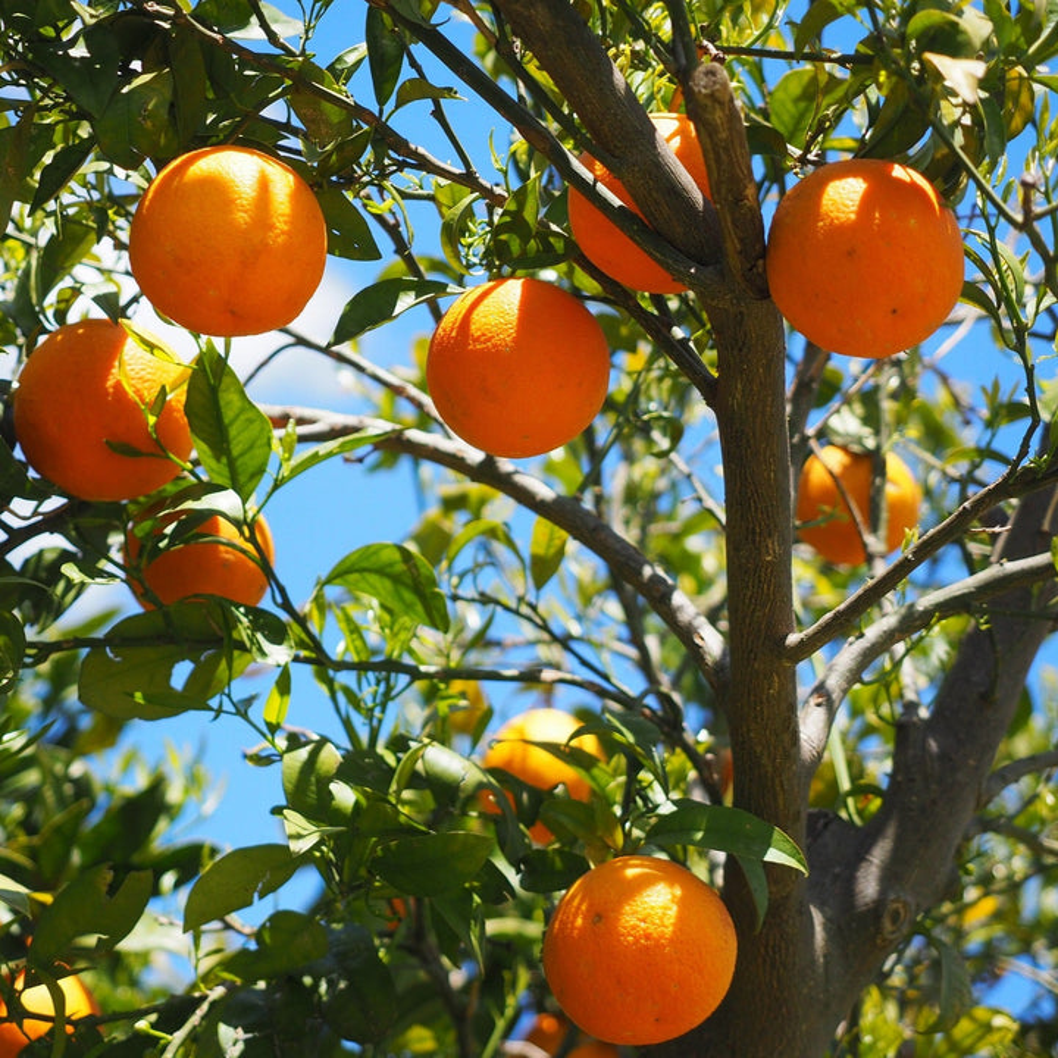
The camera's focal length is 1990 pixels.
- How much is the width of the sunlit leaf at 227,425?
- 3.0 cm
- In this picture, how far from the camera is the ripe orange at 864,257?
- 69.6 cm
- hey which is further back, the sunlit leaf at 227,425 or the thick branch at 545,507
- the thick branch
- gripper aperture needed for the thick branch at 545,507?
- 1.2 cm
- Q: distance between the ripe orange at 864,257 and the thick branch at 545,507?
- 28.3 cm
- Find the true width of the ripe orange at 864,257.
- 7.1 cm
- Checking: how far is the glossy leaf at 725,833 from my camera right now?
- 78.9 cm
